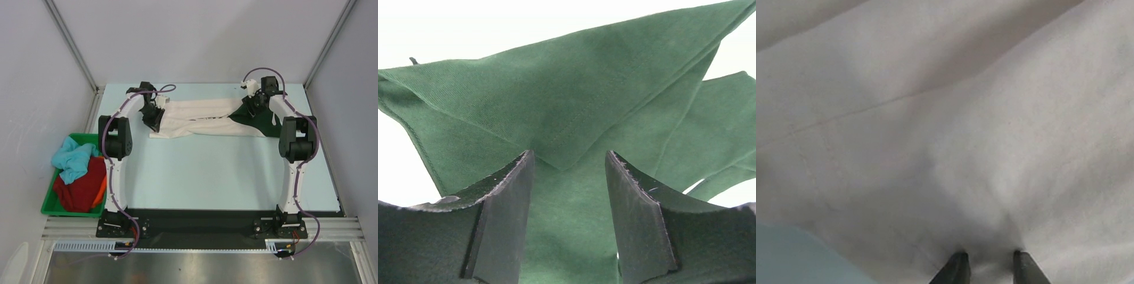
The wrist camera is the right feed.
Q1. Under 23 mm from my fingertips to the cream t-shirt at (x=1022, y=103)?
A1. No.

